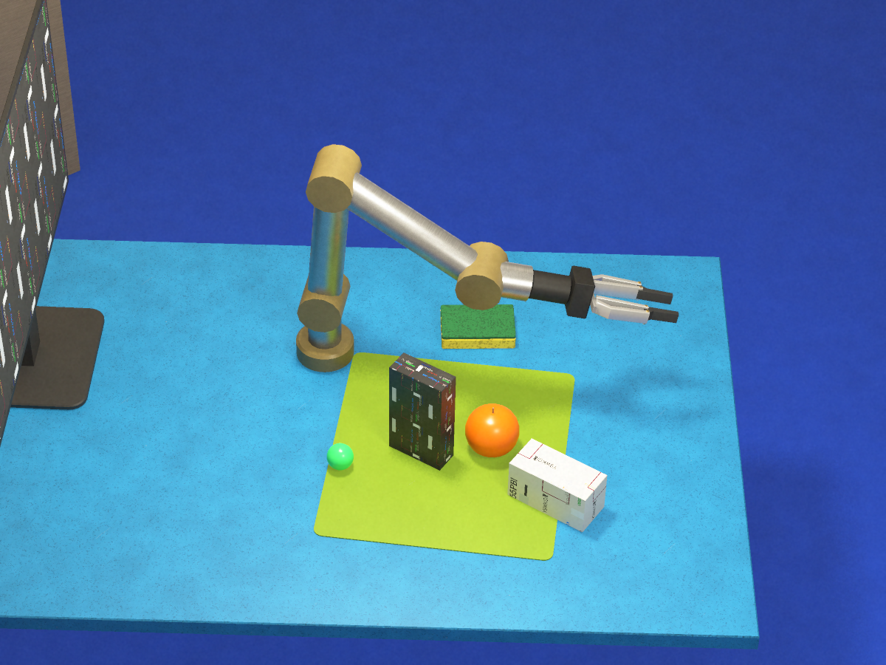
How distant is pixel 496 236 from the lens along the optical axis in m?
4.700

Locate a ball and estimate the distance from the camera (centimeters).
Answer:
(340, 457), 329.4 centimeters

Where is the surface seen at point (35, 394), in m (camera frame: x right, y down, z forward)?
(-0.616, 0.094, 3.412)

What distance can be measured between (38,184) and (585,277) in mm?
832

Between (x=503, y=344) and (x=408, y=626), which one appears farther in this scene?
(x=503, y=344)

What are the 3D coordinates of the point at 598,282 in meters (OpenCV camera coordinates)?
(0.228, -0.073, 3.314)

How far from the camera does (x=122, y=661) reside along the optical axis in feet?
12.694

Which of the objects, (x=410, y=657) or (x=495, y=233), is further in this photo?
(x=495, y=233)

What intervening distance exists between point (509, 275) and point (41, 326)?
77.4cm

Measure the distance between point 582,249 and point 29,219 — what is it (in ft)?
5.303

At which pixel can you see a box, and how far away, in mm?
[557,485], 3214 mm

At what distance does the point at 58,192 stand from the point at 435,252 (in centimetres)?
67.4

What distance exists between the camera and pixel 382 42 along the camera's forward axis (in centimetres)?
519.0

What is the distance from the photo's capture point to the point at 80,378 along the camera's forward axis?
344.0 centimetres

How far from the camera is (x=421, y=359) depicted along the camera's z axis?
3495 millimetres

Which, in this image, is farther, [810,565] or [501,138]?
[501,138]

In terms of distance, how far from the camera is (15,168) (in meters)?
3.219

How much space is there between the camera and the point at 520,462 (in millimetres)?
3244

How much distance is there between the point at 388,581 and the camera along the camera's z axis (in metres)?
3.169
